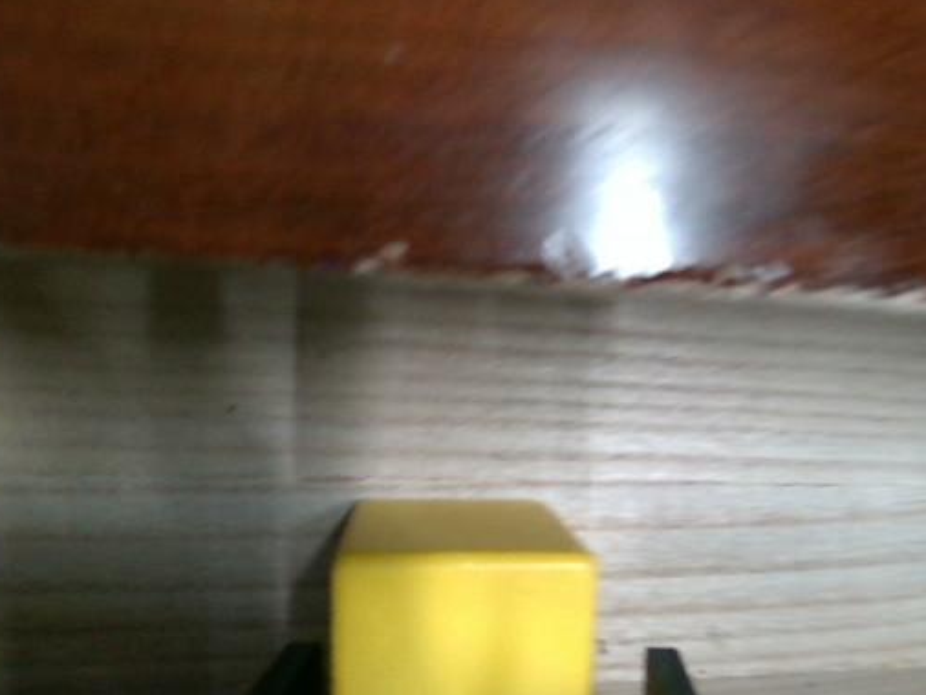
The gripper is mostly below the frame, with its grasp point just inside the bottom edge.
1. Going by the picture from the wrist, should the gripper shift up or shift down to point at the yellow block at (x=463, y=600)? Answer in JSON.
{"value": "up"}
2. what is distance of the yellow block at (x=463, y=600) to the camera
Measure in m. Answer in JSON.
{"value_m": 0.125}
